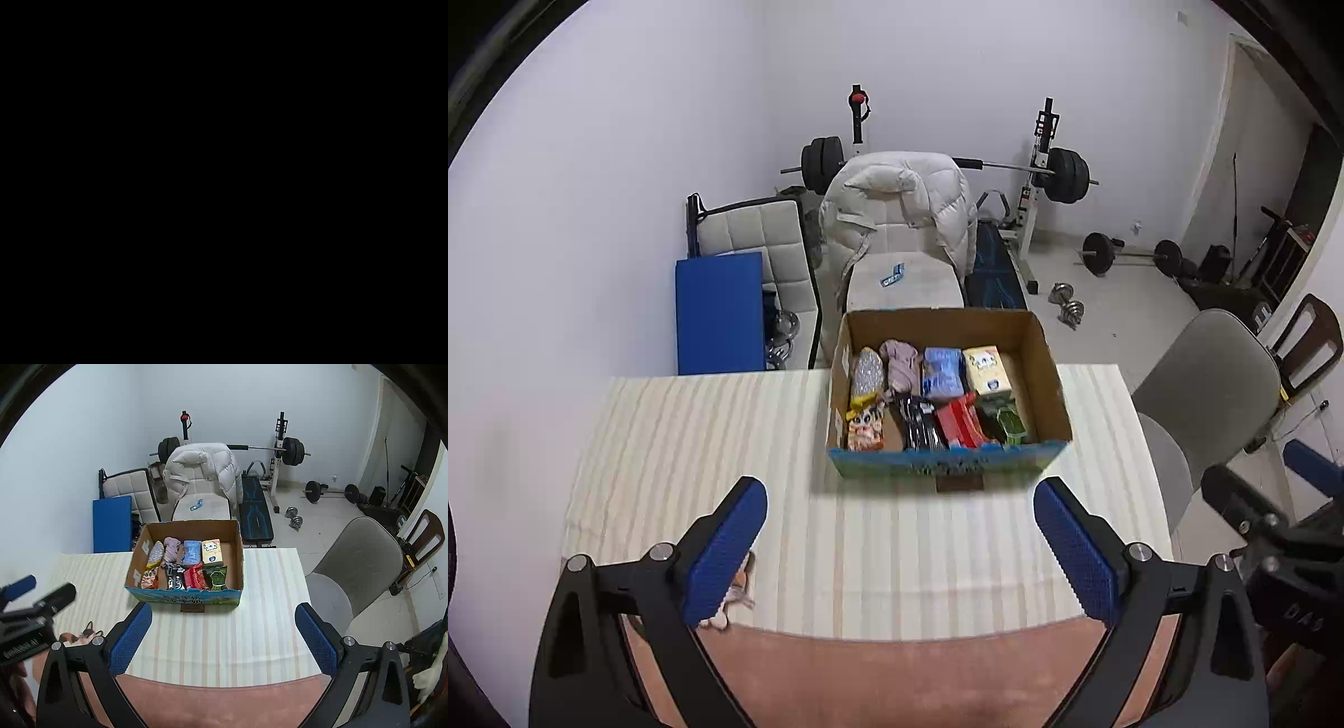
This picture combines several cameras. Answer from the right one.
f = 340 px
[request] Planning a pinch grasp on the blue packet @ (943, 380): how wide is it?
[reply] roughly 2.7 inches
[request] From the camera, how far is the blue packet @ (943, 380)?
[reply] roughly 22.3 inches
[request] Given the yellow tissue pack @ (986, 370) and the blue board @ (718, 311), return the one farther from the camera.
[reply] the blue board
[request] When you look at this photo, can you tell me which of the two, the pink cloth @ (901, 364) or the white puffer jacket @ (902, 207), is positioned farther away from the camera that took it?
[reply] the white puffer jacket
